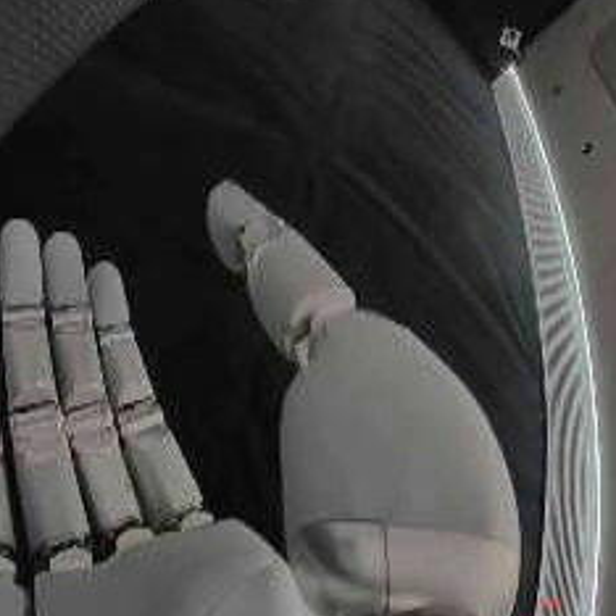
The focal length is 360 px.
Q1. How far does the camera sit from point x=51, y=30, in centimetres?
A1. approx. 19.7 cm

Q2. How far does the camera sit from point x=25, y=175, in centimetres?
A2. approx. 21.7 cm

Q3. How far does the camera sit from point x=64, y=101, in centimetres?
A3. approx. 25.4 cm

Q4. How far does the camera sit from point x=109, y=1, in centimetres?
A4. approx. 26.3 cm

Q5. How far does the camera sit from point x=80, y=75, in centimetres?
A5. approx. 27.0 cm

